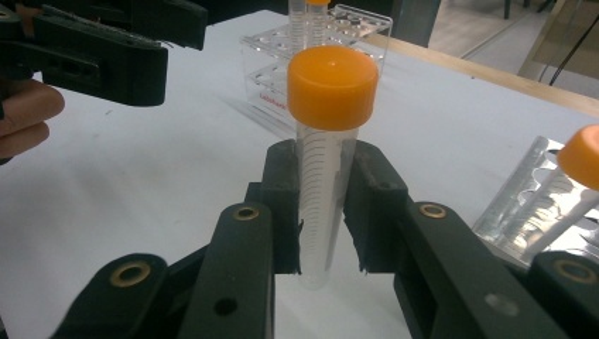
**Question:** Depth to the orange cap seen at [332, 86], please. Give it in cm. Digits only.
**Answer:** 5.8

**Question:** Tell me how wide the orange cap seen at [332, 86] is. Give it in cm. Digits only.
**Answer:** 1.8

